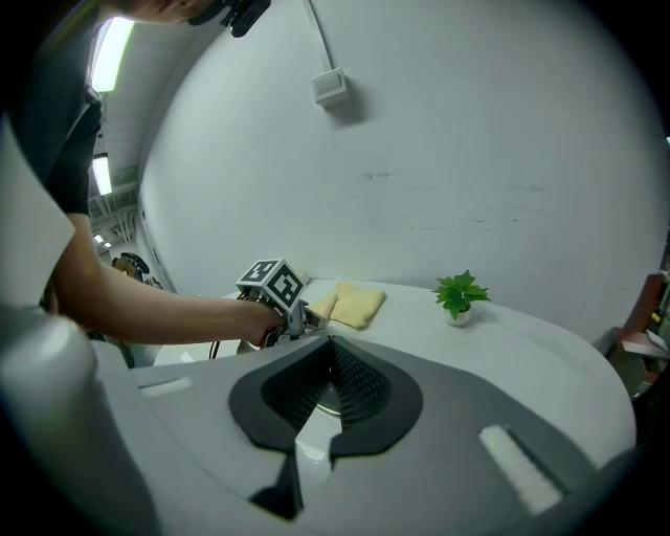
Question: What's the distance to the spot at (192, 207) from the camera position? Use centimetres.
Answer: 78.4 centimetres

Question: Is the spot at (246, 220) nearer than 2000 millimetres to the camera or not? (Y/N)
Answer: Y

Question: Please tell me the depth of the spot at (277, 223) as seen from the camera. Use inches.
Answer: 22.2 inches

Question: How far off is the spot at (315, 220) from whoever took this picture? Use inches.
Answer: 19.8 inches

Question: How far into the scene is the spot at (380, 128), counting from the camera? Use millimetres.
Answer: 325 millimetres

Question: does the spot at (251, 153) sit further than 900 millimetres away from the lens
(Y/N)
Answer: N

